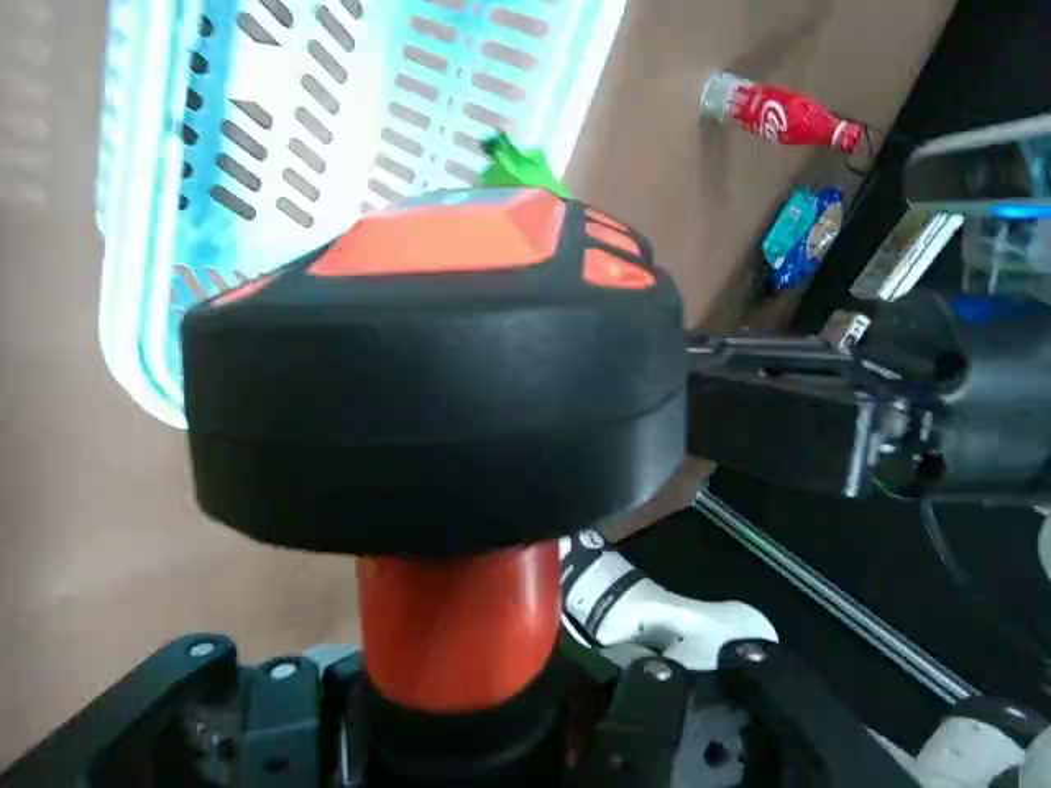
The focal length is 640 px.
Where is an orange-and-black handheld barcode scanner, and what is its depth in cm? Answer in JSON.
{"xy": [434, 394], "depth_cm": 6.8}
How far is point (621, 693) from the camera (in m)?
0.102
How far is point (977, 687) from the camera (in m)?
1.127
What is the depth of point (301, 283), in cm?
7.8
